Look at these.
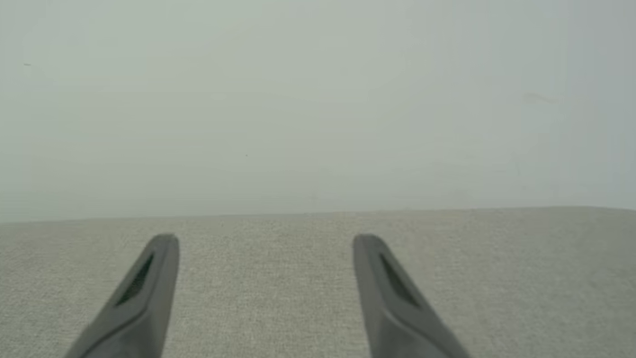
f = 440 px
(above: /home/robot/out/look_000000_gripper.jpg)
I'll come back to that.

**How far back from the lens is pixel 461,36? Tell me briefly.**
The camera is 0.559 metres from pixel 461,36.

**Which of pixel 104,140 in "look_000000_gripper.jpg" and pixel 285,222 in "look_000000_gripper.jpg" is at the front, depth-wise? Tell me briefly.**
Pixel 285,222 in "look_000000_gripper.jpg" is nearer the lens.

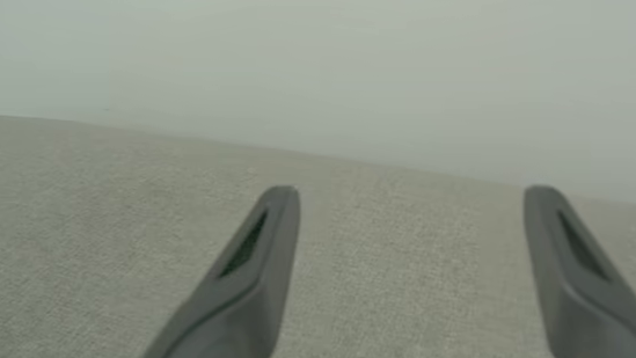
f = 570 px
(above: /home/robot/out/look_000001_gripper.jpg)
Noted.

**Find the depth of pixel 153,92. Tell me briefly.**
Pixel 153,92 sits about 0.753 metres away.

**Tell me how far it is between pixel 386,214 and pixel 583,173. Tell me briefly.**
~0.274 metres

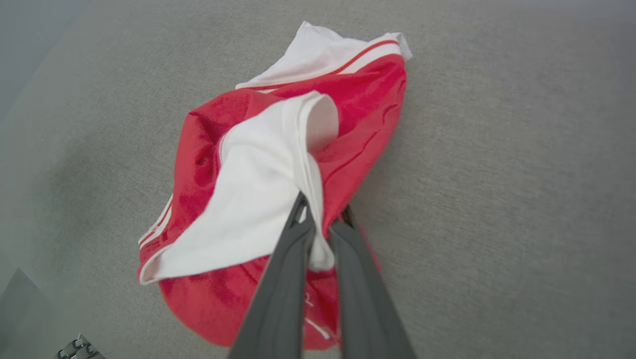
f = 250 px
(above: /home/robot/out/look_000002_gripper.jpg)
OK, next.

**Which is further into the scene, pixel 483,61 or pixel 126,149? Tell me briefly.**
My answer is pixel 126,149.

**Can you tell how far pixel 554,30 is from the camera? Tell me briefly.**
Approximately 0.220 metres.

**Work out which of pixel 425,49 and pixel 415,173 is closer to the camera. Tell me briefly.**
The nearer one is pixel 415,173.

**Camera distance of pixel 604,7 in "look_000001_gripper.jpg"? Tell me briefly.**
0.471 metres, roughly.

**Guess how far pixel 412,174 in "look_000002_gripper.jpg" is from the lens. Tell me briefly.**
Roughly 0.192 metres.

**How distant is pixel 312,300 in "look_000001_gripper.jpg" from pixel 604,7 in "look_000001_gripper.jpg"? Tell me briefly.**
Around 0.371 metres, point to point.

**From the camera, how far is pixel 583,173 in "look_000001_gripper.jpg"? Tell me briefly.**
Depth: 0.551 metres.

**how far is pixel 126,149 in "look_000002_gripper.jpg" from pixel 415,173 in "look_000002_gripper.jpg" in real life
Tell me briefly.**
Close to 0.302 metres.

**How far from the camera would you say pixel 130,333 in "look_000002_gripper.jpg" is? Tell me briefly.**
It's roughly 0.213 metres from the lens.

